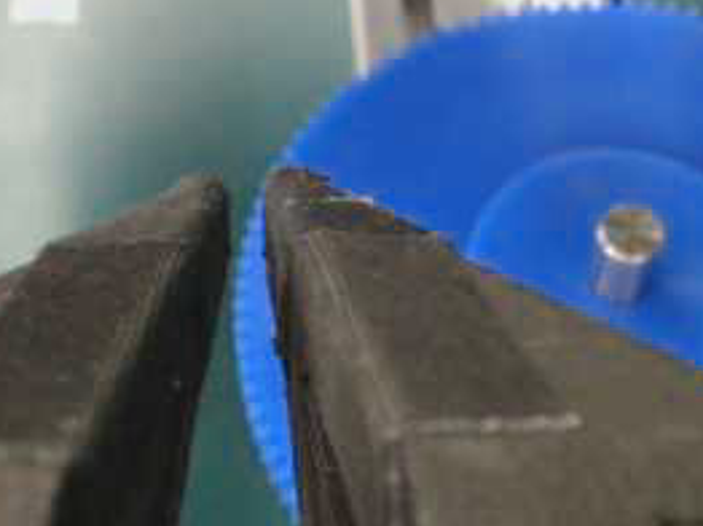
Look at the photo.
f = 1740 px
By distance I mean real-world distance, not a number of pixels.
<question>Could you work out the distance between the spot at <685, 363> and the spot at <508, 283>? Use a full sentence.</question>
<answer>The spot at <685, 363> and the spot at <508, 283> sit about 2.4 centimetres from each other.</answer>
<question>Could you work out the distance between the spot at <226, 103> and the spot at <588, 473>? Use a full sentence.</question>
<answer>The spot at <226, 103> and the spot at <588, 473> sit about 36.5 centimetres from each other.</answer>
<question>Could you work out the distance between the spot at <248, 358> and the spot at <629, 132>? Use a full sentence.</question>
<answer>The spot at <248, 358> and the spot at <629, 132> sit about 9.6 centimetres from each other.</answer>
<question>Distance of the spot at <588, 473> from the lens? Use a full sentence.</question>
<answer>From the viewpoint of this photo, the spot at <588, 473> is 8.3 centimetres away.</answer>
<question>Please report the distance between the lens and the spot at <159, 165>. Use a full sentence.</question>
<answer>The spot at <159, 165> sits 43.4 centimetres from the camera.</answer>
<question>How far is the spot at <508, 283> from where the picture was taken? Use a full sentence.</question>
<answer>Measured from the camera, the spot at <508, 283> is 12.4 centimetres away.</answer>
<question>Depth order question: does the spot at <248, 358> come after the spot at <685, 363> going away from the camera?</question>
<answer>yes</answer>
